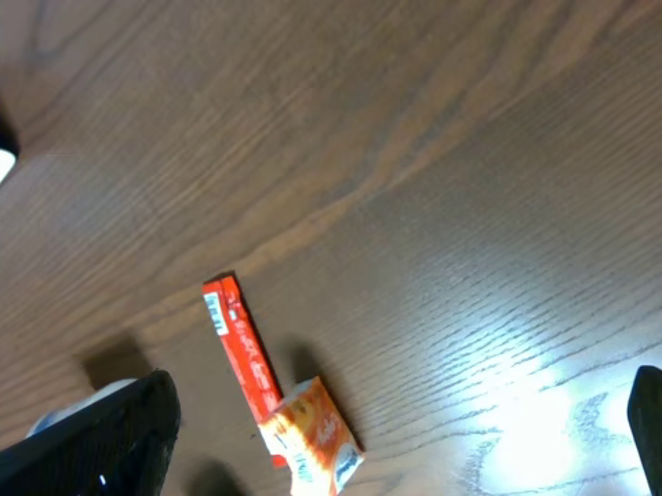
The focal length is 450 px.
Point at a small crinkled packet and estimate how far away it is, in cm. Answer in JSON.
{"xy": [306, 433], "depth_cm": 29.6}
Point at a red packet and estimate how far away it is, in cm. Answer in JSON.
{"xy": [236, 329], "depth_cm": 33.8}
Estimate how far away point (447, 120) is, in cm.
26.8
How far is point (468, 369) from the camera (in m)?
0.30
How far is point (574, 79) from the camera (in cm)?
24.4
